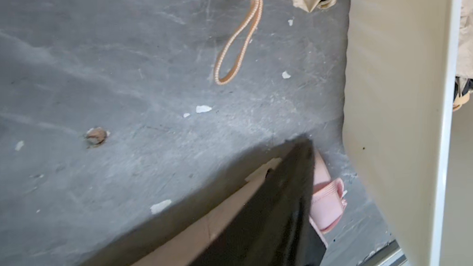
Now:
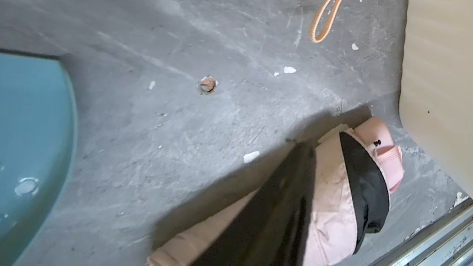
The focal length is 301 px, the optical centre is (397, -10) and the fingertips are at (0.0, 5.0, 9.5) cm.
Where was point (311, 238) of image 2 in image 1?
out of view
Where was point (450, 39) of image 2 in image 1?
[380, 73]
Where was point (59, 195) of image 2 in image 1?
out of view
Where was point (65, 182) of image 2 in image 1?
out of view
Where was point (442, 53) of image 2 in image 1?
[374, 87]
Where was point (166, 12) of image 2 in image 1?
[30, 62]
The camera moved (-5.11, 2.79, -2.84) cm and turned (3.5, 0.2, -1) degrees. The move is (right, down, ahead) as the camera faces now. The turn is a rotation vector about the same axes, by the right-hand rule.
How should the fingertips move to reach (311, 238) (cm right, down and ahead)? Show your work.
In image 1: out of view, so can't triangulate
Depth: about 18.8 cm
Right of the camera: about -5.4 cm
Down from the camera: about 14.6 cm
Offset = (right, down, depth) - fingertips = (-5.4, 14.6, 18.8) - (0.0, 5.0, 9.5) = (-5.4, 9.6, 9.3) cm
Between the fingers? no
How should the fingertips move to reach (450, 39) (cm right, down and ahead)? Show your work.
In image 1: (380, 73)
Lens distortion: small
With the camera's turn undone = (380, 73) rotated by (-3.5, -0.2, 1) degrees = (377, 93)
Shift in x = 377 - 450 = -73 px
Pixels from centre = 377 - 397 = -20 px
Depth = (focal length * move right - pixels from centre * move ahead) / shift = (301 * (-5.11) - (-20) * (-2.84)) / (-73) = (-1538.11 - 56.8) / (-73) = -1594.91 / (-73) = 21.8 cm
Right of the camera: about 3.9 cm
Down from the camera: about 3.3 cm
Offset = (right, down, depth) - fingertips = (3.9, 3.3, 21.8) - (0.0, 5.0, 9.5) = (3.9, -1.7, 12.3) cm
Between the fingers? no
